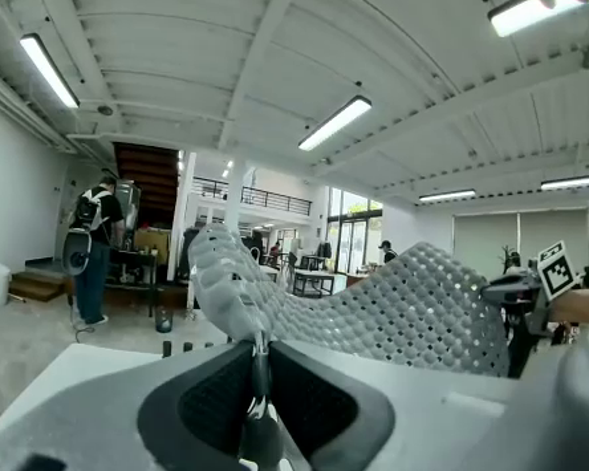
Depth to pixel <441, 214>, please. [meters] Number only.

4.69

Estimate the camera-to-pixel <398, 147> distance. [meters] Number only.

2.88

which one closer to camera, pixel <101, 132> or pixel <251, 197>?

pixel <101, 132>

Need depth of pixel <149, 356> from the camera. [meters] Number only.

0.70

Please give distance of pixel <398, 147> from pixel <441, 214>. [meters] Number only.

2.90

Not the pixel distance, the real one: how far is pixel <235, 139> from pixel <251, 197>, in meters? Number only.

2.16

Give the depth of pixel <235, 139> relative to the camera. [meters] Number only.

3.05

